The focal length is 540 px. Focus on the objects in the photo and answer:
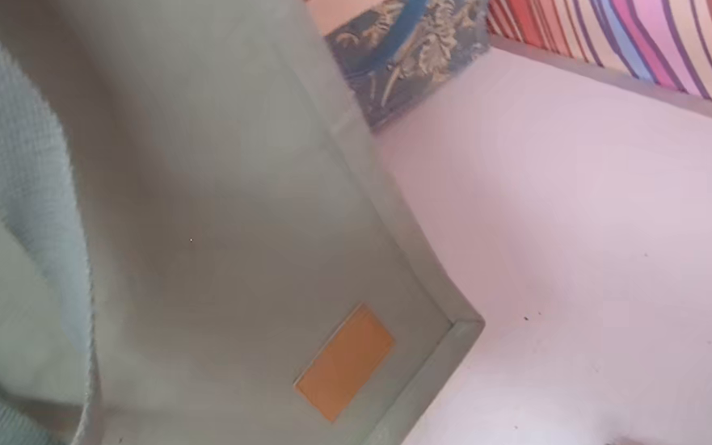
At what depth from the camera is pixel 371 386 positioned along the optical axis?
26.7 centimetres

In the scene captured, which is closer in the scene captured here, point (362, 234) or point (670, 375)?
point (362, 234)

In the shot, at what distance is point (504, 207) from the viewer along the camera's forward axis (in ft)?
1.567

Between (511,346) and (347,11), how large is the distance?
255 millimetres

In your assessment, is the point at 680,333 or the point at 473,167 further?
the point at 473,167

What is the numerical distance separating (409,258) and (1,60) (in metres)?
0.183

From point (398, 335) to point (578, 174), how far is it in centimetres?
28.9

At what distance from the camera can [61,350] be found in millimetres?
178

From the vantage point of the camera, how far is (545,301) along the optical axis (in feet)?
1.428

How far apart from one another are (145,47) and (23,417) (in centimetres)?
12.9

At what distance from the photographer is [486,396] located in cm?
39.8

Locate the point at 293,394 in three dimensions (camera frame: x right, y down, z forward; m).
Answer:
(-0.030, 0.070, 0.243)

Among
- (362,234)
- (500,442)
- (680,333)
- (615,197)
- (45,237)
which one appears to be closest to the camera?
(45,237)

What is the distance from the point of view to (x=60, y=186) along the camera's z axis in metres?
0.125

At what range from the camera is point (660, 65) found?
542mm

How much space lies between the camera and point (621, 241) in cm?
46.1

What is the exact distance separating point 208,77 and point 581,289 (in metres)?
0.354

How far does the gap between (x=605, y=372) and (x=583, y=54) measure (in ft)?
0.968

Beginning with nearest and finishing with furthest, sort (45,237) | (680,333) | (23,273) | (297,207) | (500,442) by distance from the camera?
(45,237) < (23,273) < (297,207) < (500,442) < (680,333)

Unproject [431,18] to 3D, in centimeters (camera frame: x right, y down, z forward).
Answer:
(5.8, -15.9, 46.5)

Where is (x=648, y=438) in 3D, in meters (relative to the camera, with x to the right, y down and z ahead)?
(0.173, 0.123, 0.389)

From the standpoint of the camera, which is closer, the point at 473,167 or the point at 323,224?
the point at 323,224

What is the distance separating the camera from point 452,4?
0.468 metres
